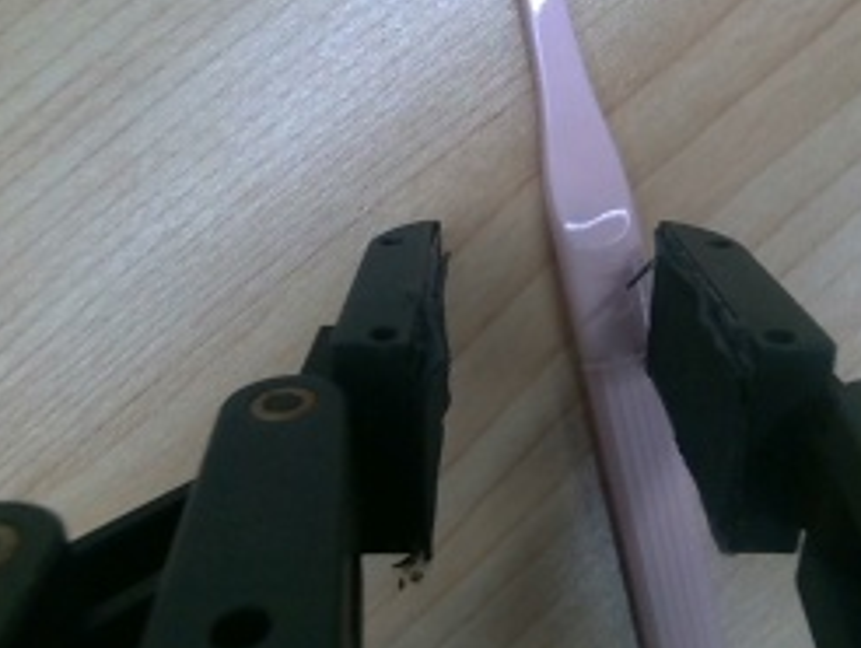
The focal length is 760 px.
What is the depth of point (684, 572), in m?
0.128
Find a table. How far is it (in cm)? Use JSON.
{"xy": [22, 89], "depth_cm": 10.8}
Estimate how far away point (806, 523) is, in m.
0.076
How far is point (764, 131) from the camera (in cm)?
11.9
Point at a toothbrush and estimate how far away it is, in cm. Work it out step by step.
Location: (582, 194)
Edge pixels: (566, 307), (638, 292)
Apparent size = √((638 - 566)² + (307 - 292)²) = 74 px
True size ≈ 1.2 cm
Distance = focal length × true size / apparent size = 760 × 1.2 / 74 = 12.3 cm
